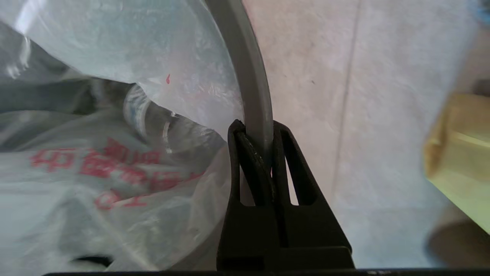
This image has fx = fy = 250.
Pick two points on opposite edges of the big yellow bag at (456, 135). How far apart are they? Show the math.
Real span ≈ 18.7 cm
Edges: (456, 94), (456, 205)
Span in the image = 205 - 94 = 111 px
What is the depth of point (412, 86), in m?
0.401
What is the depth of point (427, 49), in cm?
38.2
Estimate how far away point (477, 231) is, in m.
0.455
